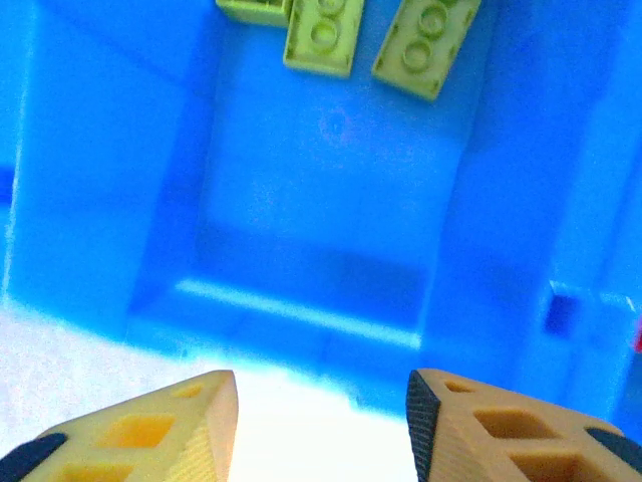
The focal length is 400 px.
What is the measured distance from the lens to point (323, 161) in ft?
0.659

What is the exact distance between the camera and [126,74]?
134 mm

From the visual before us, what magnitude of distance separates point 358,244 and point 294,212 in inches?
1.46

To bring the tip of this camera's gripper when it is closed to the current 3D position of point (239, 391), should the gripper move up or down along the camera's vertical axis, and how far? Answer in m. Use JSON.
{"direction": "down", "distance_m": 0.050}

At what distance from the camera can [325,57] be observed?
0.616ft

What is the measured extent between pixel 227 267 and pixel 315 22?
0.421 ft

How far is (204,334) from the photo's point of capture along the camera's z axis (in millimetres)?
165

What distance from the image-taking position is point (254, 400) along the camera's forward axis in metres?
0.223

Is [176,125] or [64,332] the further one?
[64,332]

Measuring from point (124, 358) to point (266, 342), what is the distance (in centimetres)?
11.3

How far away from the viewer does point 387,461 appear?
0.715 feet

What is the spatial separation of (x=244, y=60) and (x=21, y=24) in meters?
0.115

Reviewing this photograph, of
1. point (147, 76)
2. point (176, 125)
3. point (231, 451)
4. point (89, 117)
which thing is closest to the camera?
point (231, 451)

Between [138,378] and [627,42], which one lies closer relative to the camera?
[627,42]

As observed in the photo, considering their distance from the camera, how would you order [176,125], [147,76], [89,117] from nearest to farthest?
[89,117], [147,76], [176,125]

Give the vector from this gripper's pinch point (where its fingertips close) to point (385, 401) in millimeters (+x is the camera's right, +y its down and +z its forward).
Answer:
(26, 28, 62)

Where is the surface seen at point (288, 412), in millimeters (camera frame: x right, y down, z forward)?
(-16, 96, 222)

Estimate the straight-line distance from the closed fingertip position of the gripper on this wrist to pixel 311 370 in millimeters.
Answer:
69

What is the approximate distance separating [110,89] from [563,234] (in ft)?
0.458

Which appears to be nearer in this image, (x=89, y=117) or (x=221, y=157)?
(x=89, y=117)

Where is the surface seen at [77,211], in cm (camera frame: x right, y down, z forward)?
(-7.7, -1.0, 12.5)

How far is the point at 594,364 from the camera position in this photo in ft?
0.301

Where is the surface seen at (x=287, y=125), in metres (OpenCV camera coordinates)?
(-0.015, -0.060, 0.201)

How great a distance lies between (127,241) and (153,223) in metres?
0.019

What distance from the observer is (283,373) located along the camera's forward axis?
160 mm

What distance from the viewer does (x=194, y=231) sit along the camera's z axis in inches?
8.29

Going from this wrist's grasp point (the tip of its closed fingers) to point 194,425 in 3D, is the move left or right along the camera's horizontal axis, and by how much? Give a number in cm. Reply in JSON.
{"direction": "left", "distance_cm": 2.2}
